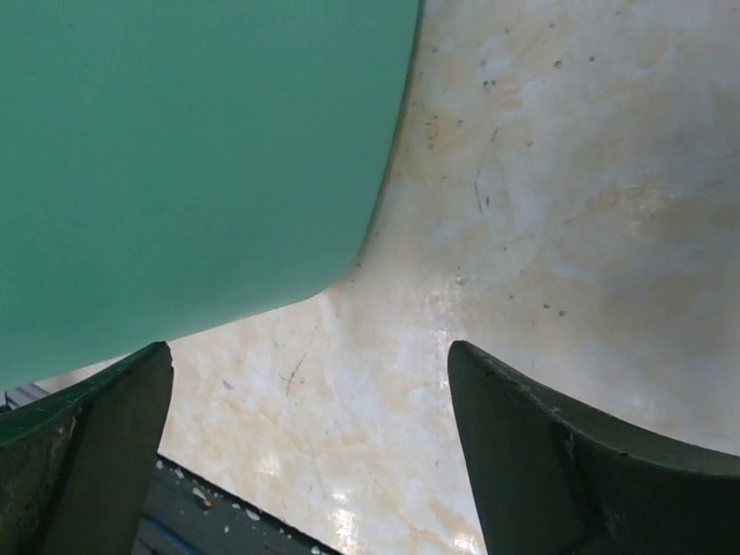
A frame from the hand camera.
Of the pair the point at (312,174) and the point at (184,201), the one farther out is the point at (312,174).
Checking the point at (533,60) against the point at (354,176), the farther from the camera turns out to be the point at (354,176).
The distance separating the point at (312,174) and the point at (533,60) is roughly 83 millimetres.
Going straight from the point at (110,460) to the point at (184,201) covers 74 millimetres.
